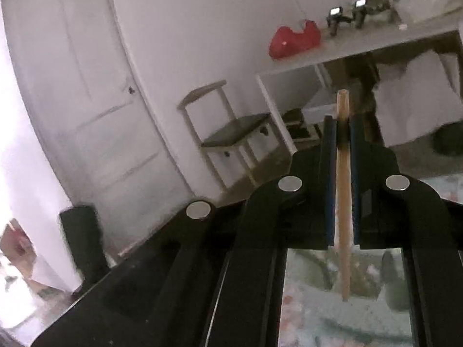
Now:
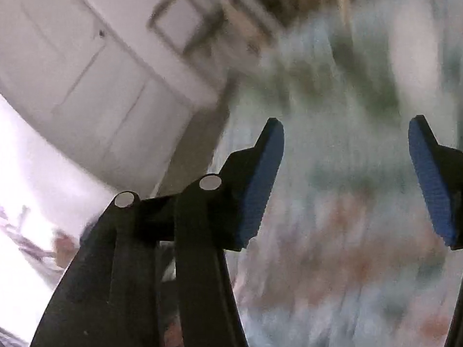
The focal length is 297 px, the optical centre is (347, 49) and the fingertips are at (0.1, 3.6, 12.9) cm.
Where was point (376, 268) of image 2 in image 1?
out of view
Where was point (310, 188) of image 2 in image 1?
[319, 333]
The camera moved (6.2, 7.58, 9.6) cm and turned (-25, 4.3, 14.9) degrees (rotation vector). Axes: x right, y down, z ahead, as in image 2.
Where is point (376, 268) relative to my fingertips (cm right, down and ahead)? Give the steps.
Match in image 1: out of view, so can't triangulate
Depth by eye ≈ 21.9 cm
Right of the camera ≈ 2.7 cm
Down from the camera ≈ 20.3 cm
From the fingertips = (right, down, depth) − fingertips = (2.7, 20.3, 21.9) − (0.1, 3.6, 12.9) = (2.6, 16.7, 9.0) cm
Between the fingers? no
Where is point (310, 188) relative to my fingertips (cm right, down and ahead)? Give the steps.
Match in image 1: (319, 333)
Lens distortion: too large to triangulate
Depth by eye ≈ 32.5 cm
Right of the camera ≈ -4.4 cm
Down from the camera ≈ 16.5 cm
From the fingertips = (right, down, depth) − fingertips = (-4.4, 16.5, 32.5) − (0.1, 3.6, 12.9) = (-4.5, 12.9, 19.6) cm
Between the fingers? no
